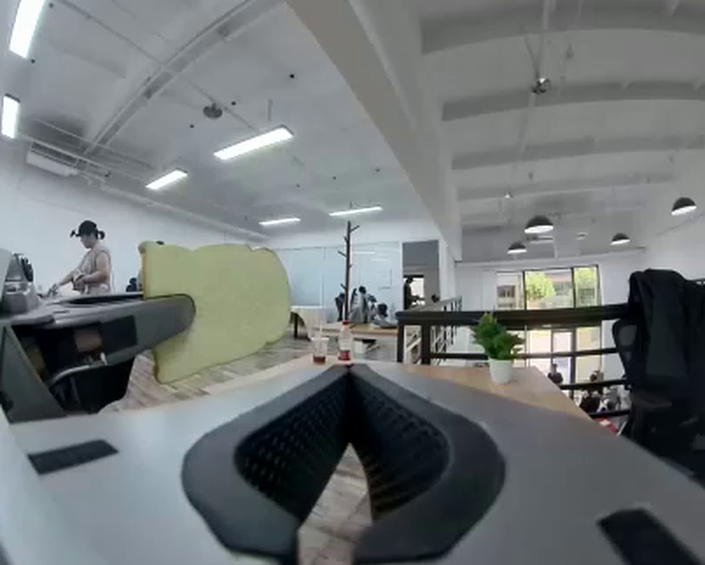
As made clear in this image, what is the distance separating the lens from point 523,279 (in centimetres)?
699.4

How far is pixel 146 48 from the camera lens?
163.5 centimetres

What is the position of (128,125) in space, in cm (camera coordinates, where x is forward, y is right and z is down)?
(313.5, -382.0, -249.4)

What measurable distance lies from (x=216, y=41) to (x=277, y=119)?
1.763 m

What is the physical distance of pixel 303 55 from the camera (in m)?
2.270

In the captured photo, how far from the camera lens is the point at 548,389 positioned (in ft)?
2.782

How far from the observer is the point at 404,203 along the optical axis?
21.119 ft

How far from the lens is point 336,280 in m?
6.841

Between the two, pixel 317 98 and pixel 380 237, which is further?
pixel 380 237

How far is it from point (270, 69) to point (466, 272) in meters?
7.022

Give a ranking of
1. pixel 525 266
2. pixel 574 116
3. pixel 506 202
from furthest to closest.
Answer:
pixel 525 266 → pixel 506 202 → pixel 574 116

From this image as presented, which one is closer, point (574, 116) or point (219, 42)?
point (219, 42)

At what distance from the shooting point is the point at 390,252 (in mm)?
6607

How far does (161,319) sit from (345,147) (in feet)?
16.052

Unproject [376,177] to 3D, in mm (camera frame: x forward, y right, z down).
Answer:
(5633, 565, -2357)

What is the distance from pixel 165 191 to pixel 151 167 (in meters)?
0.652

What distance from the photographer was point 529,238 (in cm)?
689.3

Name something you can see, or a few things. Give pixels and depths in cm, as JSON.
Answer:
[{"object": "bread", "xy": [212, 308], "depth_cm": 20.1}]
